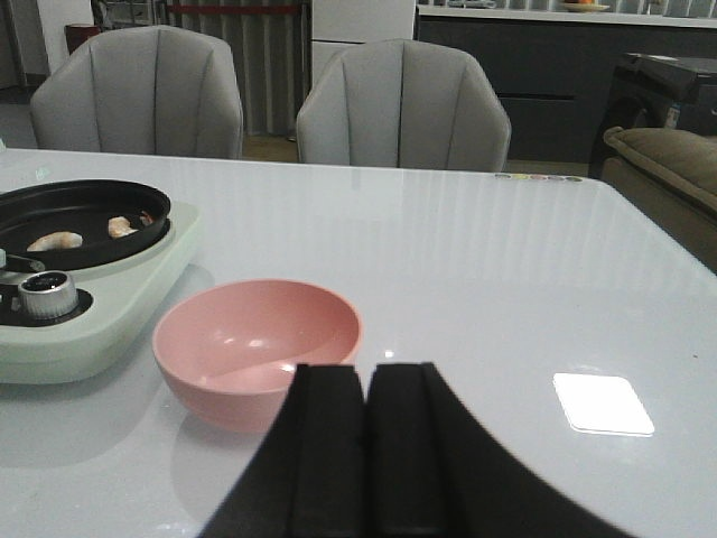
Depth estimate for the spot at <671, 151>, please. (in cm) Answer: 138.2cm
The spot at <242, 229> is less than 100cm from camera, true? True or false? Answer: True
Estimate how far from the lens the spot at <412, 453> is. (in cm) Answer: 8.6cm
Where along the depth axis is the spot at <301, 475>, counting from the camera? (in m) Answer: 0.079m
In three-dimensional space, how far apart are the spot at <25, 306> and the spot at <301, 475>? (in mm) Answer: 344mm
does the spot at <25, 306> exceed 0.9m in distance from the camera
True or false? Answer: False
